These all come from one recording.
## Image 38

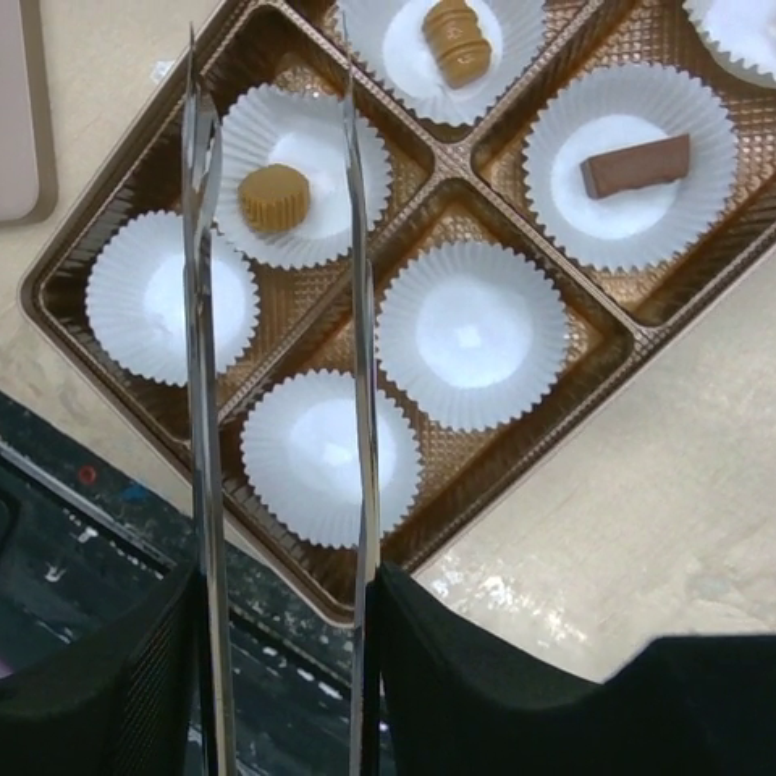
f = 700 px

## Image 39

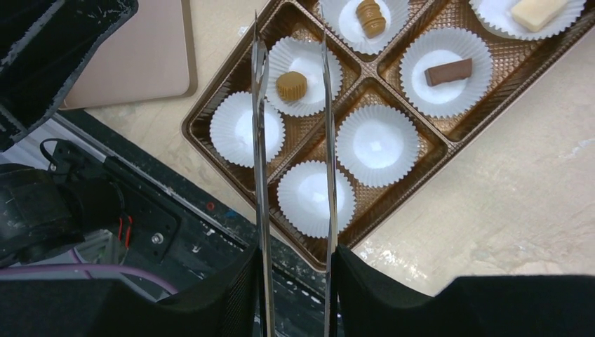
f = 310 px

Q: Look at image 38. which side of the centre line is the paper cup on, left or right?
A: right
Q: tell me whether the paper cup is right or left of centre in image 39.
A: right
